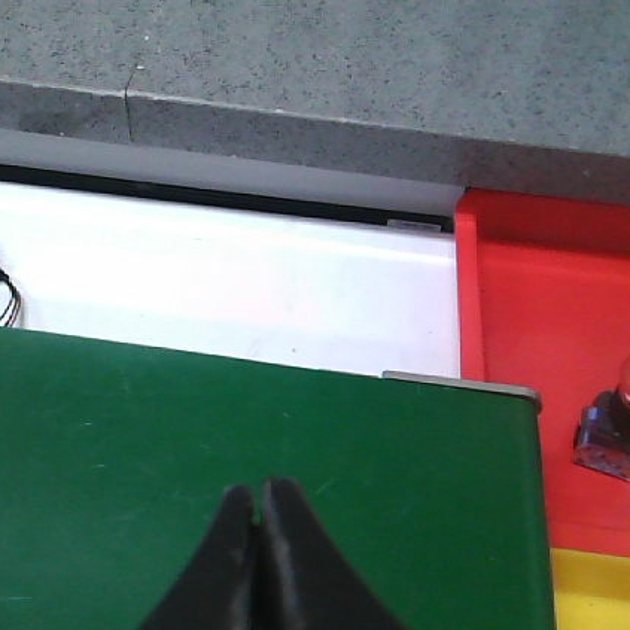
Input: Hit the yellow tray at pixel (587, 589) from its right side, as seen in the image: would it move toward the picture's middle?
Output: Yes
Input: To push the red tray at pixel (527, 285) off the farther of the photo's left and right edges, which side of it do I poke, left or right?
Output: Right
